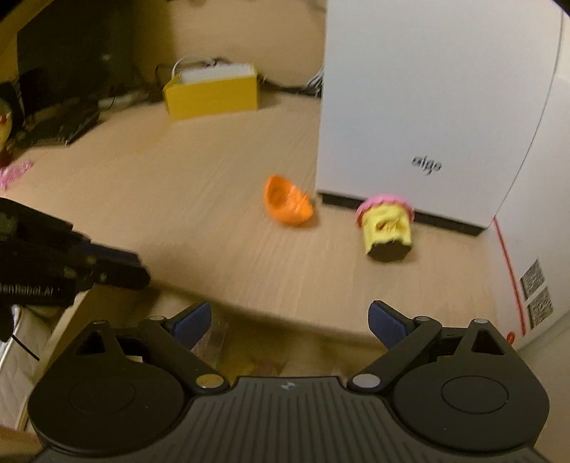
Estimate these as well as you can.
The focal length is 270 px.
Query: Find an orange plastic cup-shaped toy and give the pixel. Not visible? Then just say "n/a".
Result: x=288, y=206
